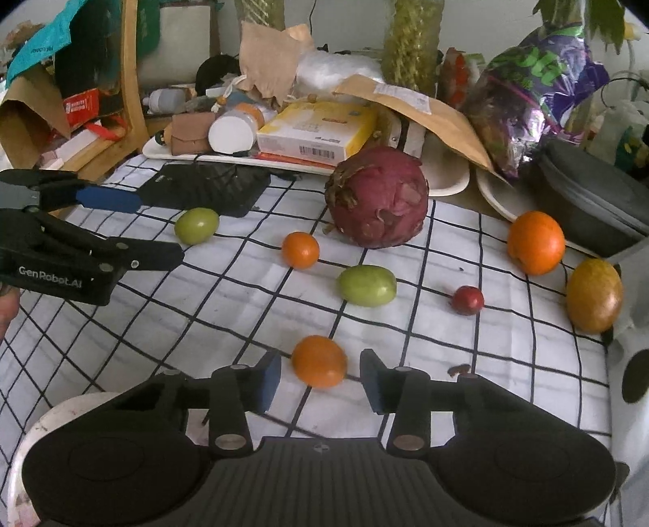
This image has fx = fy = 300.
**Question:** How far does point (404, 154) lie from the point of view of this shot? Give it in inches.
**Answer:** 7.7 in or so.

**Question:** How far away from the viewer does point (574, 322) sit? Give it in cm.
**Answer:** Estimated at 17.4 cm.

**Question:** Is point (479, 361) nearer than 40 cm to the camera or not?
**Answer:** yep

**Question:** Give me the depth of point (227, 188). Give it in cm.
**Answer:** Looks like 27.9 cm.

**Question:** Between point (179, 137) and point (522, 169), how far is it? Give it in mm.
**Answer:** About 380 mm, straight-line.

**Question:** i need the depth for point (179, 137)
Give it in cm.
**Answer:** It's 30.1 cm away.

